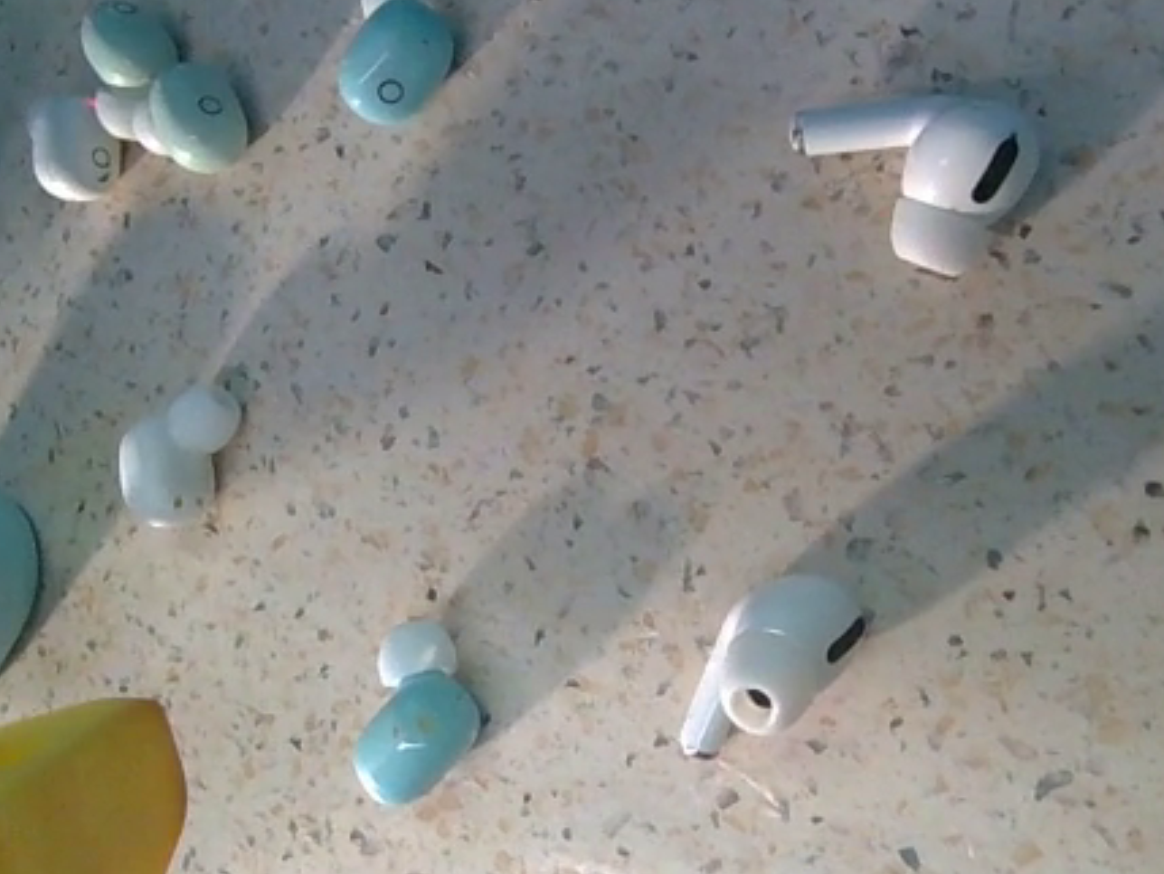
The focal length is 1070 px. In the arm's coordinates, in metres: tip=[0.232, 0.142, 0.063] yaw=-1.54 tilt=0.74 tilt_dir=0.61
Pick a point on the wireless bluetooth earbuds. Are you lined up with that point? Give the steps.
Wireless bluetooth earbuds: pixel (929, 164)
Going straight down, the gripper lands at: (881, 668)
Offset right in the image: about 0.012 m
Offset up in the image: about 0.063 m
Image right, in the arm's axes = (cos(yaw), sin(yaw)) = (cos(-1.54), sin(-1.54)) = (0.031, -1.000)
Image up, in the arm's axes = (-sin(yaw), cos(yaw)) = (1.000, 0.031)
Move = offset right * image right + offset up * image up = 0.012 * (0.031, -1.000) + 0.063 * (1.000, 0.031) = (0.063, -0.010) m
New position = tip + move = (0.232, 0.142) + (0.063, -0.010) = (0.295, 0.132) m
Length of the move = sqrt(0.063^2 + (-0.010)^2) = 0.064 m
Lined up (within 0.02 m)? 0.064 >= 0.02, so no
